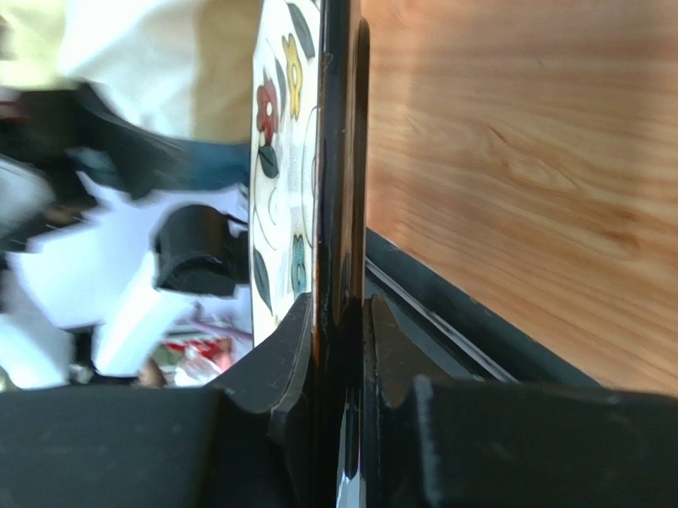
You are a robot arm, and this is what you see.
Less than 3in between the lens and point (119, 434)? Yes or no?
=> yes
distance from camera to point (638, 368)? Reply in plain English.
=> The range from the camera to point (638, 368) is 6.7in.
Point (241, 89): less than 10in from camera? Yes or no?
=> no
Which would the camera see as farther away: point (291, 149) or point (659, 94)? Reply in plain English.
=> Looking at point (291, 149) and point (659, 94), the one further back is point (291, 149).
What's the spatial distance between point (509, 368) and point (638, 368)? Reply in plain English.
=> Point (638, 368) lies at a distance from point (509, 368) of about 2.8in.
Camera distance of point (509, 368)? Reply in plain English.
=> The camera sees point (509, 368) at a depth of 9.3in.
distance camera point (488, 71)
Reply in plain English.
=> Judging by eye, point (488, 71) is 9.4in from the camera.
